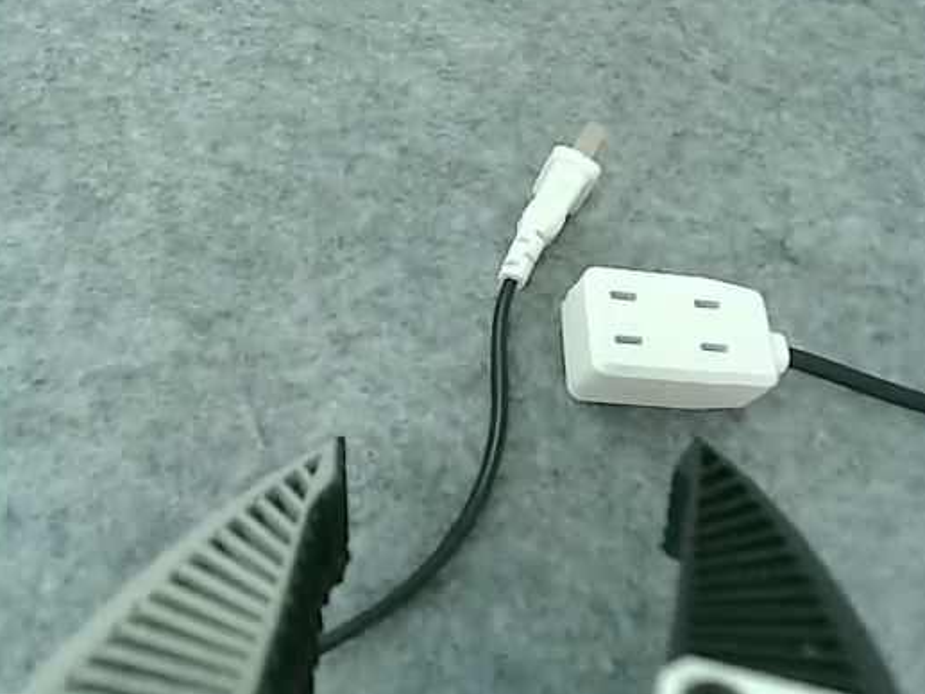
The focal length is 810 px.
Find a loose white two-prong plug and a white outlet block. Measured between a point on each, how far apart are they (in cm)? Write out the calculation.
Loose white two-prong plug: at (562, 183), depth ≈ 20.9 cm
White outlet block: at (670, 335), depth ≈ 18.6 cm
Difference in the image plane ≈ 4.4 cm
Depth difference = 20.9 - 18.6 = 2.3 cm
Total distance = √(difference in the image plane² + depth difference²) = √(4.4² + 2.3²) = 5.0 cm
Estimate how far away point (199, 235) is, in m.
0.19
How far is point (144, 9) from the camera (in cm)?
22.8
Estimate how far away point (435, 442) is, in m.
0.18
